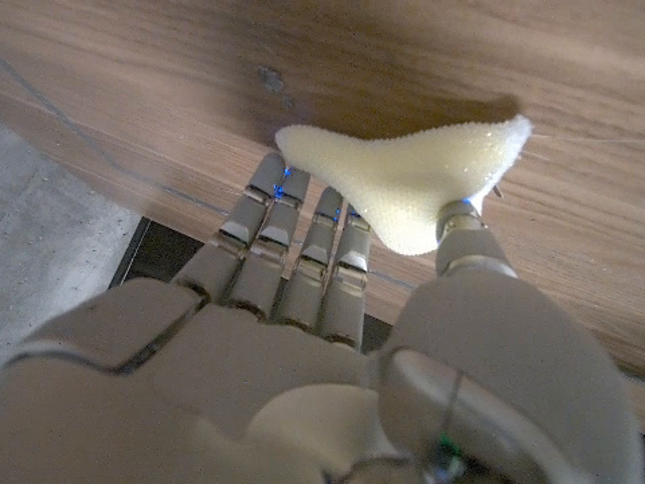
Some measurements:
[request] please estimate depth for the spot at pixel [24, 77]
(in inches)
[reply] 10.3 inches.
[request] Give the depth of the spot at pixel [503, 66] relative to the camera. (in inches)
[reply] 4.0 inches.
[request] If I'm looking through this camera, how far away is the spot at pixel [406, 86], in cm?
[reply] 12.2 centimeters.
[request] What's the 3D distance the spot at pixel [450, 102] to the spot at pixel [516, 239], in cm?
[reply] 10.0 centimeters.
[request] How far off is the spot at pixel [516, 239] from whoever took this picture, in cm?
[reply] 17.9 centimeters.
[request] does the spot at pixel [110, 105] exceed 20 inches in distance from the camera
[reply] No.
